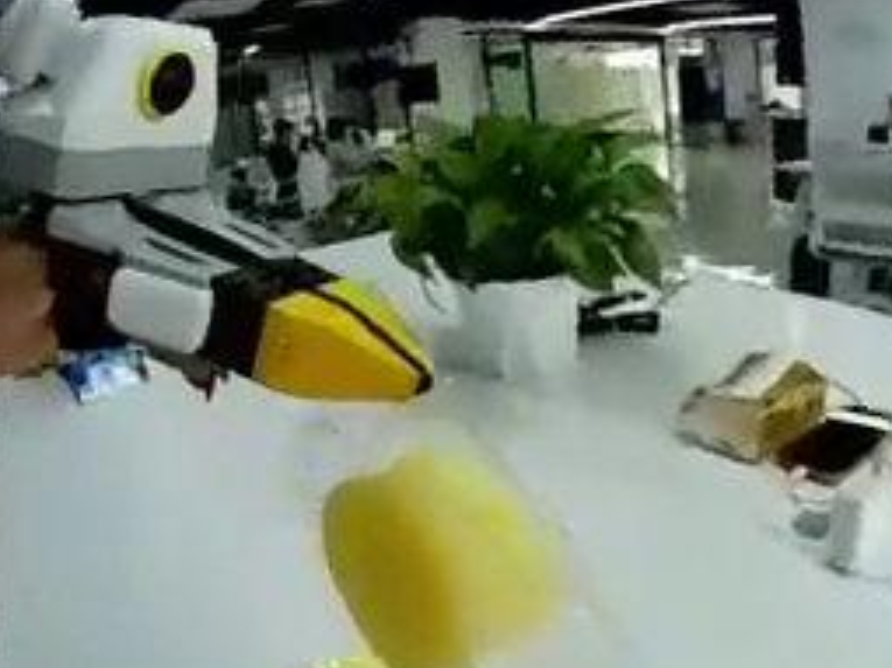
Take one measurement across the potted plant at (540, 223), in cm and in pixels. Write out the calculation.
Real size: about 28.0 cm
Opposite edges: (437, 275), (650, 168)
Apparent size = sqrt((650 - 437)^2 + (275 - 168)^2) = 238 px
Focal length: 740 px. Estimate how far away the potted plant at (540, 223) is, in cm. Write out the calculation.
Depth = focal length * real size / apparent size = 740 * 28.0 / 238 = 87.1 cm
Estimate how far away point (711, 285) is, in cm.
124.7
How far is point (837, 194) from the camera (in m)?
3.112
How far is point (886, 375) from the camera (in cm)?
82.0
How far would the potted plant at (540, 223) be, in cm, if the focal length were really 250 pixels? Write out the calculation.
Depth = focal length * real size / apparent size = 250 * 28.0 / 238 = 29.4 cm
